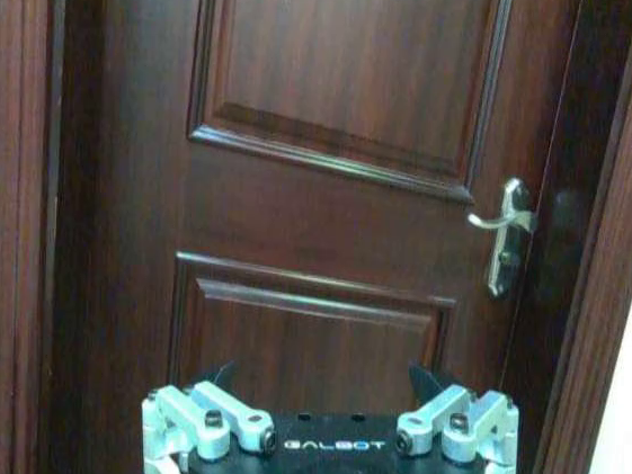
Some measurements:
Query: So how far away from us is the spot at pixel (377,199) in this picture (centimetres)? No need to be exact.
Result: Roughly 57 centimetres.
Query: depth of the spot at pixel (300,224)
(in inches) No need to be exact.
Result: Roughly 22 inches.
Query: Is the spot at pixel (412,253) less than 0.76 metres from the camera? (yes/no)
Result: Yes.
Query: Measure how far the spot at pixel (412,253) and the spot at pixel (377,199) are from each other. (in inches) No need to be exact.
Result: Roughly 4 inches.
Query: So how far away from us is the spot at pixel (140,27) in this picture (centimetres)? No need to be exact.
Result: Roughly 47 centimetres.
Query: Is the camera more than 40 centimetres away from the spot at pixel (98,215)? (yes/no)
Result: Yes.
